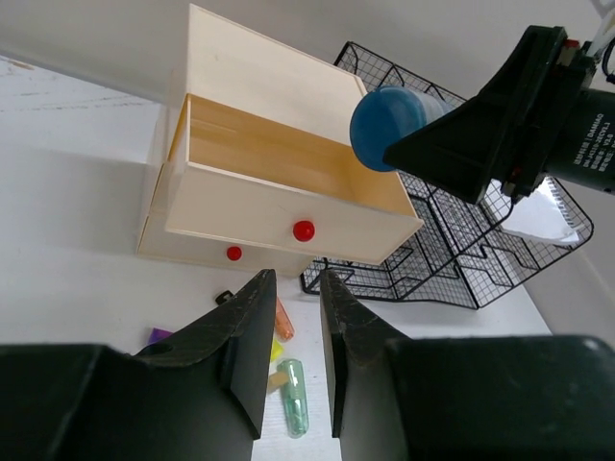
Q1. Compute the depth of pixel 266,322 in camera coordinates. Report lengths in centimeters. Tell me briefly.
A1. It's roughly 12.8cm from the lens.

Q2. Does pixel 96,85 fall at a range of less than 96cm from the camera?
A2. Yes.

Q3. Range to pixel 222,259, in centimeters? Tell me briefly.
A3. Pixel 222,259 sits about 49.5cm away.

